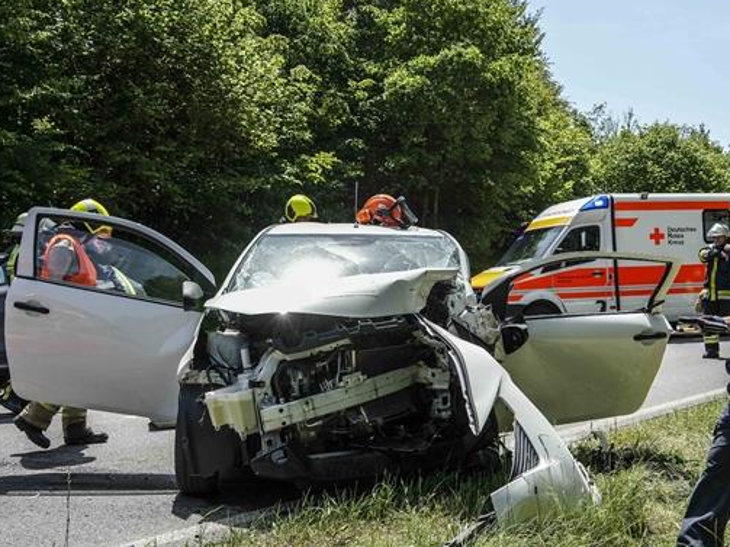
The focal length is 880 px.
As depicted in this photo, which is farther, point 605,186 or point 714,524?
point 605,186

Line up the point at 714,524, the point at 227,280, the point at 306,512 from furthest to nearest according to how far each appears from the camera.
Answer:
the point at 227,280, the point at 306,512, the point at 714,524

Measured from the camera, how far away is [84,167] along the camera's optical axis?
15.1 meters

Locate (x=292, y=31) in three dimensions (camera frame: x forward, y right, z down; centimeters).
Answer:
(2429, -201, -673)

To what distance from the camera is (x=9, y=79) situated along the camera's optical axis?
45.8 feet

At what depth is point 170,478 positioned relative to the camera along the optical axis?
5.72 m

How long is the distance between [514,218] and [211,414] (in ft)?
84.6

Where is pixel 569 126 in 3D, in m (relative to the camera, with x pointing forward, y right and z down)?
(36.64, 8.64, -6.19)

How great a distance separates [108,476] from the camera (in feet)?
19.0

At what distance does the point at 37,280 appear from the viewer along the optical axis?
5912 millimetres

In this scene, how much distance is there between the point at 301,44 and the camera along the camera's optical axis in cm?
2387

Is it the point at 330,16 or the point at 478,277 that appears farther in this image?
the point at 330,16

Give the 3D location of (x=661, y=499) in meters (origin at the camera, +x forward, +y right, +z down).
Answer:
(4.78, 1.62, 1.24)

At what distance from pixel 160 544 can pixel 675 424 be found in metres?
4.27

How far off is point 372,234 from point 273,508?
7.65 feet

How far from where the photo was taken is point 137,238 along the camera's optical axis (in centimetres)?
644

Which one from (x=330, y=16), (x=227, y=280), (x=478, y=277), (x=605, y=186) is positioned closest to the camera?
(x=227, y=280)

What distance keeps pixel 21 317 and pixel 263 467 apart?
2.18m

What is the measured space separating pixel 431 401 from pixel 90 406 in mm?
2325

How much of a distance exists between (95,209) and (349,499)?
3345 mm

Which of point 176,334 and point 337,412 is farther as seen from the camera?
point 176,334

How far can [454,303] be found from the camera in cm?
534

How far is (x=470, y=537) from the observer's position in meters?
3.61
